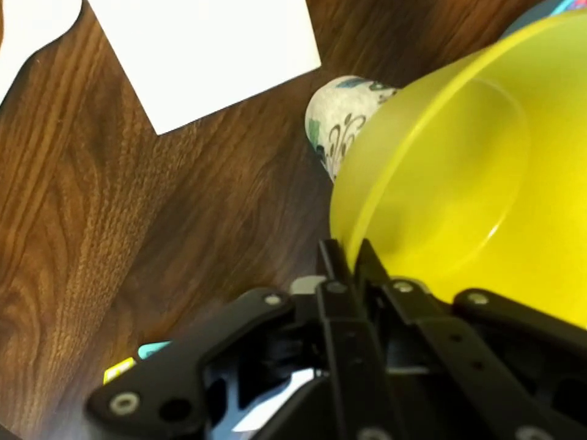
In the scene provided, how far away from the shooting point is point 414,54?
1.082ft

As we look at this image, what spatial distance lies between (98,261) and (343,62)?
0.771 ft

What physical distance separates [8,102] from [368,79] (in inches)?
9.14

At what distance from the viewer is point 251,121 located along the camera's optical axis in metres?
0.319

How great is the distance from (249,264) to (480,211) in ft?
0.638

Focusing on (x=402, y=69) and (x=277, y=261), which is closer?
(x=402, y=69)

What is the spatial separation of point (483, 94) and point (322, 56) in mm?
128

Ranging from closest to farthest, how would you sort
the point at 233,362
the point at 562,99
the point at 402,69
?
the point at 233,362 < the point at 562,99 < the point at 402,69

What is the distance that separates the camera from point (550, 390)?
10.8 cm

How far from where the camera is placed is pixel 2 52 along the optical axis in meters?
0.246

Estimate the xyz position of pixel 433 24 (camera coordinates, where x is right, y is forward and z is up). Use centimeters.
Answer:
(9.7, 32.3, 13.7)

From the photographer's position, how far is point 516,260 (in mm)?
249

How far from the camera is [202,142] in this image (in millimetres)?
316

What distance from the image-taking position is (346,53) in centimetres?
31.5

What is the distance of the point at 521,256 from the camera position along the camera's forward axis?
0.813 feet

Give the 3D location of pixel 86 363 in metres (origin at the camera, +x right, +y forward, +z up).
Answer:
(-0.183, 0.385, -0.127)

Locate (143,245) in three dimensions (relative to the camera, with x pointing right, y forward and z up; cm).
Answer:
(-11.8, 34.3, -2.0)

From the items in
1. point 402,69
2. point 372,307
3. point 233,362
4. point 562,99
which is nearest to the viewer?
point 233,362

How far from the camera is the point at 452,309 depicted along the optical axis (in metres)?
0.126

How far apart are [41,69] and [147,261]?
0.516 feet

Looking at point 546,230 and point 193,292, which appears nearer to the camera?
point 546,230

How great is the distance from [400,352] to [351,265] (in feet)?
0.137
